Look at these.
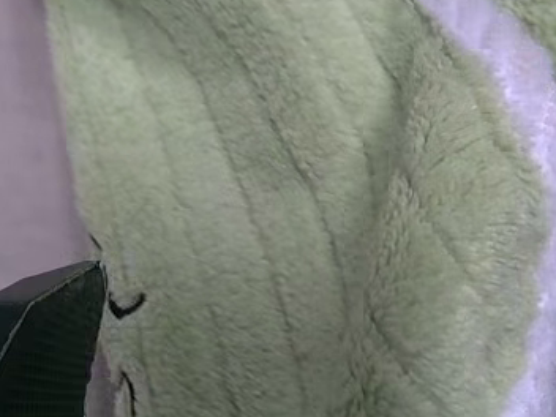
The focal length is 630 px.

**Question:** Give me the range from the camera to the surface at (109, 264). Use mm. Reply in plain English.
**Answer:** Along the camera's viewing axis, the surface at (109, 264) is 112 mm out.

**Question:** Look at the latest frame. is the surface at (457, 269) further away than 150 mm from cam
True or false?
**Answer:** false

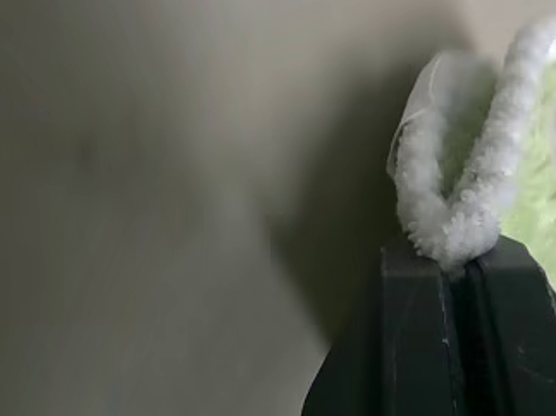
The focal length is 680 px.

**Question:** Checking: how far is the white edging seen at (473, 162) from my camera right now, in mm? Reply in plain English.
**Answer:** The estimated depth of the white edging seen at (473, 162) from the camera is 94 mm.

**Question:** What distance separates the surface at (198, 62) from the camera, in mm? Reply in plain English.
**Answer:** As far as I can tell, the surface at (198, 62) is 102 mm from the camera.

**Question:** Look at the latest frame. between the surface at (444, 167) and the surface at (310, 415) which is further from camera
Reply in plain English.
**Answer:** As for the surface at (444, 167) and the surface at (310, 415), the farther away is the surface at (444, 167).

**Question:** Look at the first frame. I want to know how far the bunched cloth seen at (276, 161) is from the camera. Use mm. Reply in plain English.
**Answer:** The camera is separated from the bunched cloth seen at (276, 161) by 108 mm.

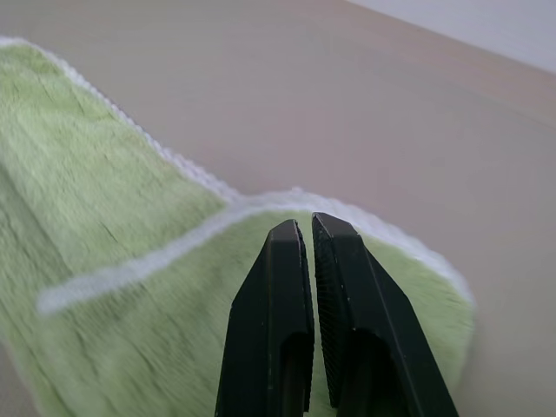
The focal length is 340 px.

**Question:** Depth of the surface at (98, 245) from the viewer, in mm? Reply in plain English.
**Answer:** The camera is separated from the surface at (98, 245) by 131 mm.

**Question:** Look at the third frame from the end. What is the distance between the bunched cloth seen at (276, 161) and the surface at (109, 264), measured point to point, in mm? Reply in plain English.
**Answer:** The estimated distance from the surface at (109, 264) to the bunched cloth seen at (276, 161) is 35 mm.

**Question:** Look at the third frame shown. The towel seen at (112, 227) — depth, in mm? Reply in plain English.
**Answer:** The towel seen at (112, 227) sits 139 mm from the camera.

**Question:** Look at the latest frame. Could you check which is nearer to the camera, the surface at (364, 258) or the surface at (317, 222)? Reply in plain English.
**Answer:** Weighing the surface at (364, 258) against the surface at (317, 222) for camera distance, the nearer is the surface at (364, 258).

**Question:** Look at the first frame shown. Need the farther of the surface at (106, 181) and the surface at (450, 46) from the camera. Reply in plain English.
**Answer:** Between the surface at (450, 46) and the surface at (106, 181), the one that lies farther from the camera is the surface at (106, 181).

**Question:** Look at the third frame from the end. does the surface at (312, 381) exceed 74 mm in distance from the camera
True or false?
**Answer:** true

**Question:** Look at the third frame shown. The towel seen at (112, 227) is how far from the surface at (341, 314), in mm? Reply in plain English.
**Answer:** The surface at (341, 314) and the towel seen at (112, 227) sit about 109 mm from each other.

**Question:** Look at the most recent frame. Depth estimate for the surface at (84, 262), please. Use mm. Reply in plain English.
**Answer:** Relative to the camera, the surface at (84, 262) sits at a depth of 124 mm.

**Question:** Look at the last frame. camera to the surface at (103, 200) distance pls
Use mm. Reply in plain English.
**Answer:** From where the picture was taken, the surface at (103, 200) is about 149 mm away.

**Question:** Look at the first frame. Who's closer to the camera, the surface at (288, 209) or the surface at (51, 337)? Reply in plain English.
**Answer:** In the comparison between the surface at (288, 209) and the surface at (51, 337), the closer to the camera is the surface at (51, 337).

